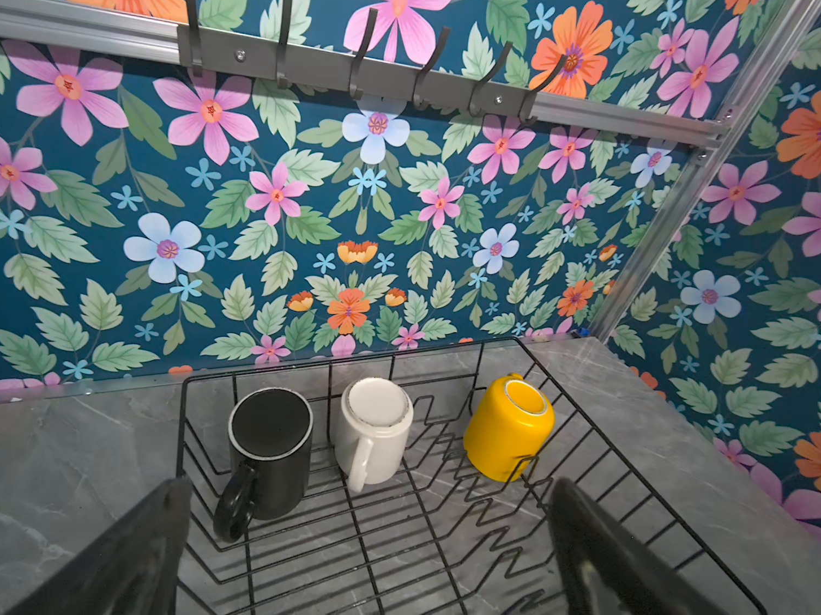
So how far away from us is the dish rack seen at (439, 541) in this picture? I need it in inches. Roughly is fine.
Approximately 16 in

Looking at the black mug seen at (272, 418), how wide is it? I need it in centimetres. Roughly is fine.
Approximately 8 cm

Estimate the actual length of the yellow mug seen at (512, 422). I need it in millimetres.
Approximately 117 mm

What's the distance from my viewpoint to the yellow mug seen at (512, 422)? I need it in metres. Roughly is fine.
Approximately 0.41 m

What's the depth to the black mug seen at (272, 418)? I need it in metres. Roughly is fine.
Approximately 0.36 m

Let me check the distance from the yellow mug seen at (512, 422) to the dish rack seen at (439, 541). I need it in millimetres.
Approximately 146 mm

